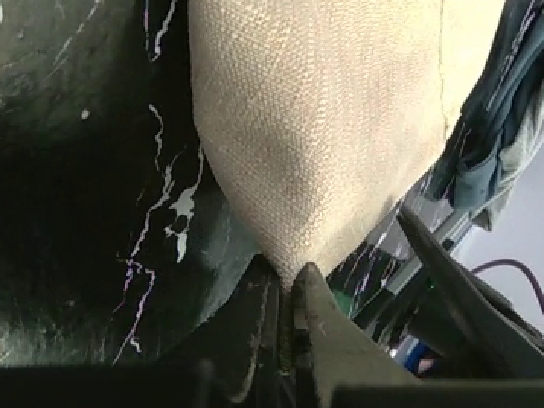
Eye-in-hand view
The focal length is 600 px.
farther item, the surface at column 378, row 285 vs the surface at column 345, row 108 ... the surface at column 378, row 285
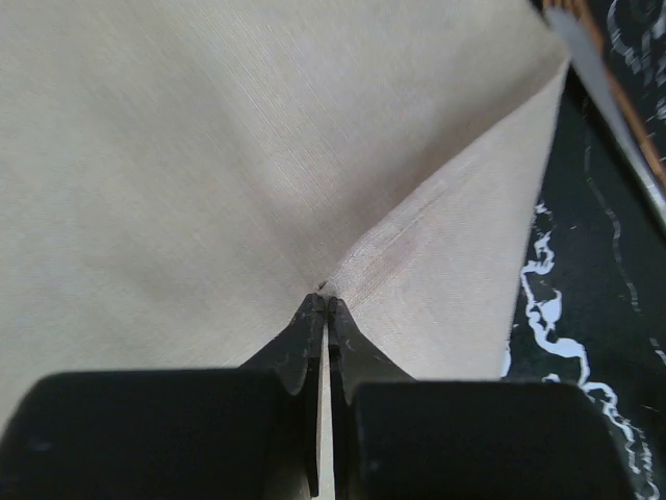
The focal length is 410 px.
farther item, the surface at column 376, row 400 vs the surface at column 639, row 150 ... the surface at column 639, row 150
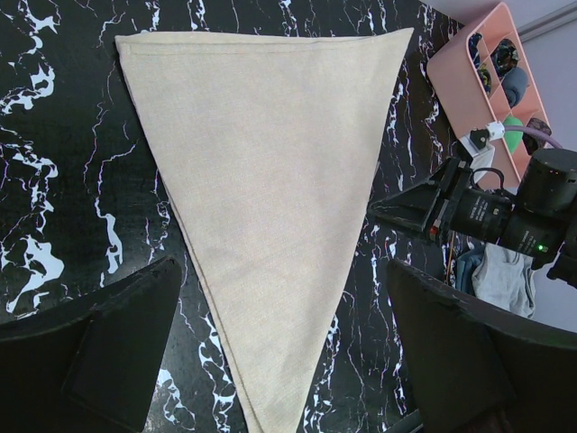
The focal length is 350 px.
farther item, the surface at column 436, row 184 vs the surface at column 557, row 54 ... the surface at column 557, row 54
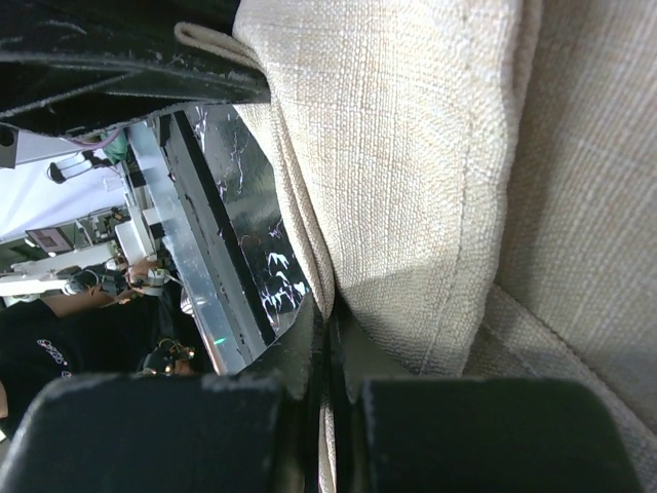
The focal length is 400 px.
farther item, the surface at column 284, row 415 vs the surface at column 81, row 16 ... the surface at column 81, row 16
